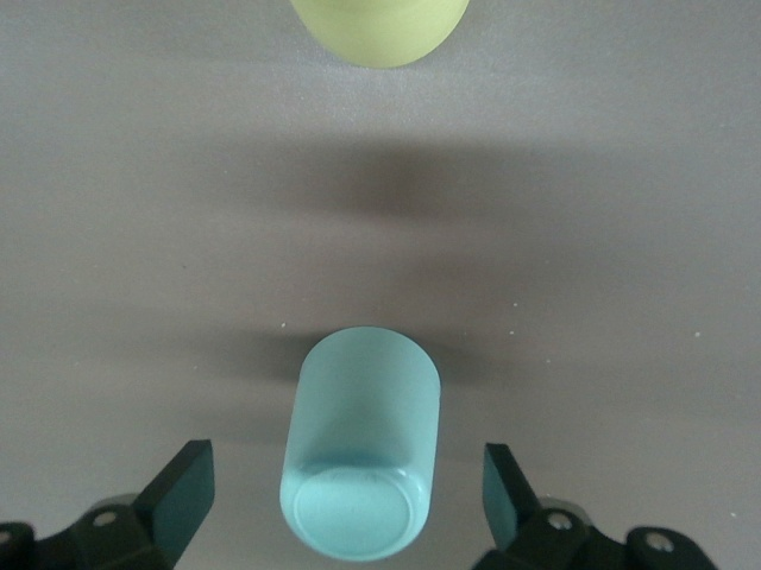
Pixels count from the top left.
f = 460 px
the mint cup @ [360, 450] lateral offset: Right by 0.3 cm.
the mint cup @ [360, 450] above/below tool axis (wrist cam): Up by 0.2 cm.
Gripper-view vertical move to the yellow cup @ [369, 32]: Up.
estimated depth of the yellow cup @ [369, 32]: 14.9 cm.
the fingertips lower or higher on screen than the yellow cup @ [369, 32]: Lower.
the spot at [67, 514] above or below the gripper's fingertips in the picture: Below.
